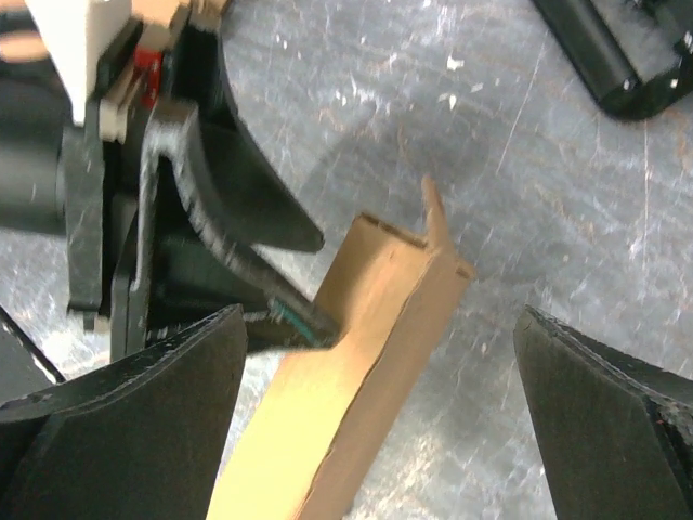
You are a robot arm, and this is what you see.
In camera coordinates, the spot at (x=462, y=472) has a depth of 11.2 in.
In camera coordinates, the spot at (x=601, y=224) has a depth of 10.6 in.
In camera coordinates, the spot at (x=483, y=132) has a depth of 11.4 in.
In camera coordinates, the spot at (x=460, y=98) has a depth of 11.6 in.
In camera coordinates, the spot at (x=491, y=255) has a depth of 11.2 in.
